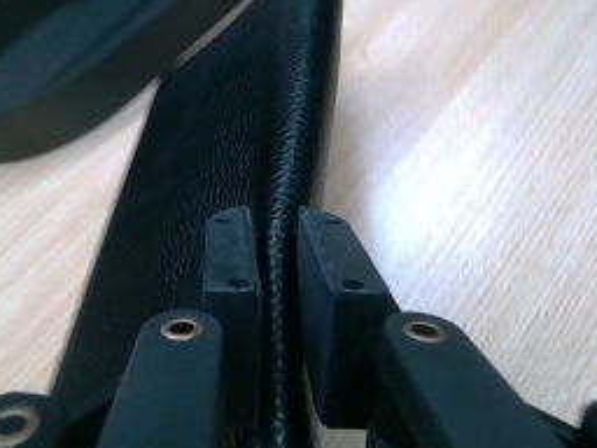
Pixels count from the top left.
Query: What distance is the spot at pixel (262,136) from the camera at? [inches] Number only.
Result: 6.2
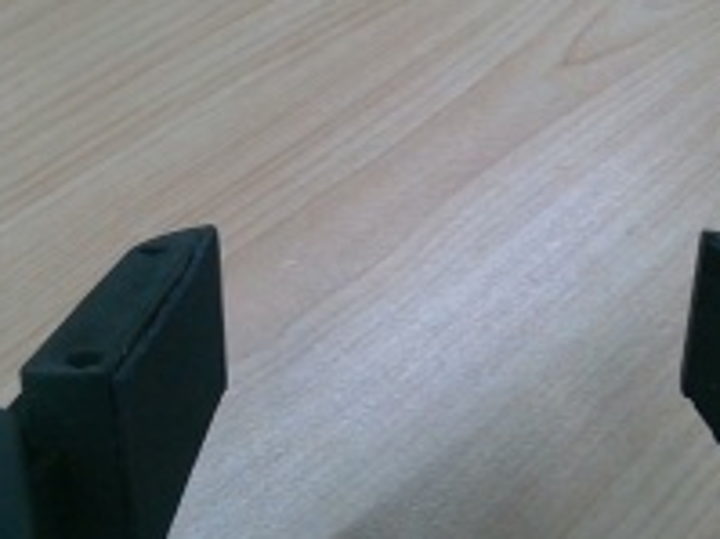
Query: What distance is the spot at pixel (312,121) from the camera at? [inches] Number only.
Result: 7.2
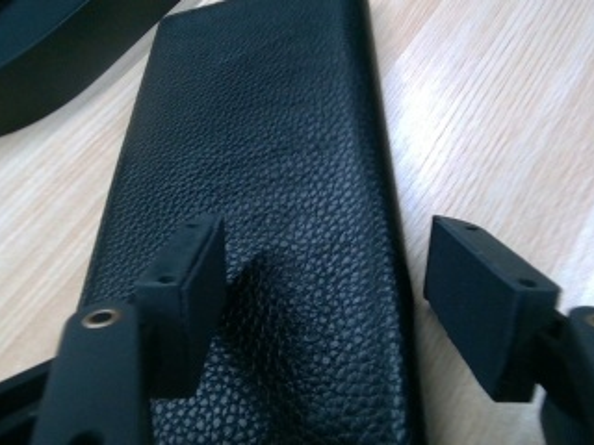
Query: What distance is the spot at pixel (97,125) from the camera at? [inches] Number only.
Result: 7.5
